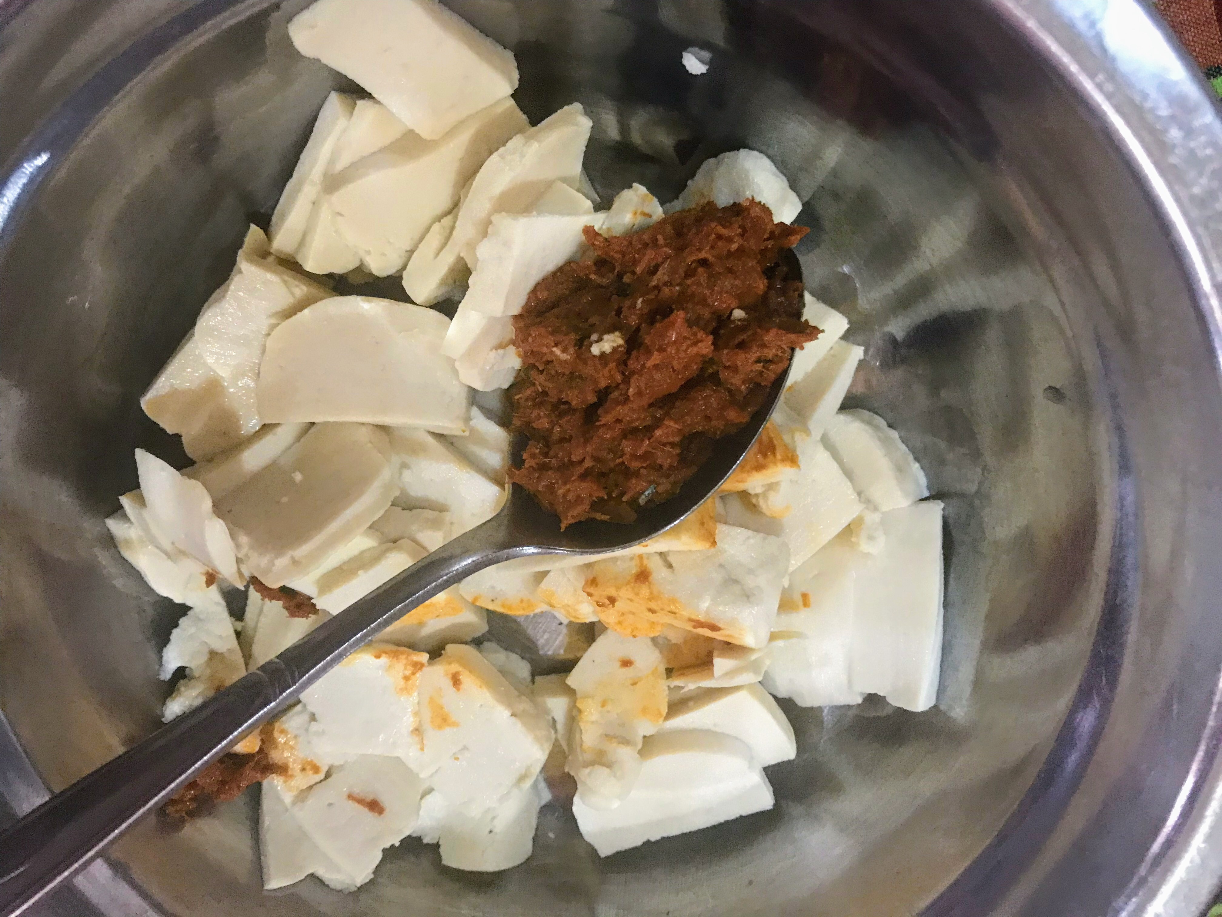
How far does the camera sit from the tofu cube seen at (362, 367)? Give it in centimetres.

In this image, the depth of the tofu cube seen at (362, 367) is roughly 14.7 centimetres.

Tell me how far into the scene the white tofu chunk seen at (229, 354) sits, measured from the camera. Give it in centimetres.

The distance from the camera to the white tofu chunk seen at (229, 354) is 14.8 centimetres.

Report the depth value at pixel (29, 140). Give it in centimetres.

Along the camera's viewing axis, pixel (29, 140) is 12.0 centimetres out.

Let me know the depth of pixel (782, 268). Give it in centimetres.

The estimated depth of pixel (782, 268) from the camera is 13.5 centimetres.

